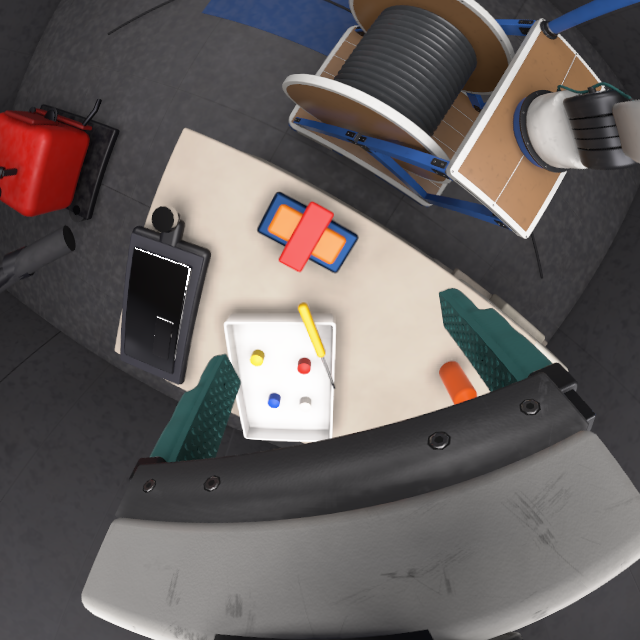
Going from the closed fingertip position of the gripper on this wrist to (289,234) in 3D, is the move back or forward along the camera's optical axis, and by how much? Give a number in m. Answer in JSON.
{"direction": "forward", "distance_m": 0.393}

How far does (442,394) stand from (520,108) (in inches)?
28.53

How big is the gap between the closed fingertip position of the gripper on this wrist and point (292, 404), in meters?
0.68

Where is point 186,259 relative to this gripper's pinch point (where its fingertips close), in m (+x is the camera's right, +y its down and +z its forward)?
(-0.283, -0.135, 0.436)

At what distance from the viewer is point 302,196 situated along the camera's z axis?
57.1 cm

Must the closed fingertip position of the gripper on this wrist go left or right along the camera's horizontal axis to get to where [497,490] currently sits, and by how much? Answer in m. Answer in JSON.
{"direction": "right", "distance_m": 0.022}

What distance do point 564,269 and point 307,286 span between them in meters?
1.68

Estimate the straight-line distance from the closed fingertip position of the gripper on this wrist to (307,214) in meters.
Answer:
0.42

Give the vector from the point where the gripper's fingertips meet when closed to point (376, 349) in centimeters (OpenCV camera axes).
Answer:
(12.7, 6.0, 56.6)

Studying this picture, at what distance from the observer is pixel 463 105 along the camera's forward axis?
96.8cm

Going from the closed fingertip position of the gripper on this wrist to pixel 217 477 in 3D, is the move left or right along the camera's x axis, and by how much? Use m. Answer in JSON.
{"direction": "left", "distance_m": 0.031}

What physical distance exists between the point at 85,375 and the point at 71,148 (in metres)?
1.33

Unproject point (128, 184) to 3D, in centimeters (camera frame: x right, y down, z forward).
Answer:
(-97.7, -69.1, 125.5)

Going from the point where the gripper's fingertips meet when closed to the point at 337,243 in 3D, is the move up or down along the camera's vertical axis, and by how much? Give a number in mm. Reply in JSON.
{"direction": "up", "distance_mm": 150}

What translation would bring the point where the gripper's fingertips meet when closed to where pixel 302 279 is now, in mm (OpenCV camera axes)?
(-44, -96, 494)

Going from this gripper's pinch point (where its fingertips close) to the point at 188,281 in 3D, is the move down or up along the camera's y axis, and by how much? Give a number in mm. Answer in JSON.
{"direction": "up", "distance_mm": 91}

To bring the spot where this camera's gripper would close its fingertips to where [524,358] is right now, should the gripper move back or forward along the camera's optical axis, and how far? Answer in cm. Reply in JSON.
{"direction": "back", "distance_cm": 7.3}

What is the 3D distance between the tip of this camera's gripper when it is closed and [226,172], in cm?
53.6

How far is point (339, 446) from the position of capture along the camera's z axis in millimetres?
62

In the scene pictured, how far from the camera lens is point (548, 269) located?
4.657ft
